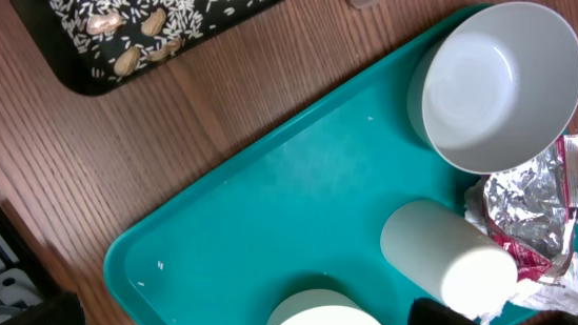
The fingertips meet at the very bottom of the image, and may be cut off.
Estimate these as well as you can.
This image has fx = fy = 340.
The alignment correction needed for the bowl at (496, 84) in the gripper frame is 211mm to the right and 26mm up.
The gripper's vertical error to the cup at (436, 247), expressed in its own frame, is 81mm down.
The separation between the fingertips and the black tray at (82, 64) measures 249mm.
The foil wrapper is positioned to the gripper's right.
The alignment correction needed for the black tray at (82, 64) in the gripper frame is 128mm to the left and 43mm up.
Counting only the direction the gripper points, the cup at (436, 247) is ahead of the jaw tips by 142mm.
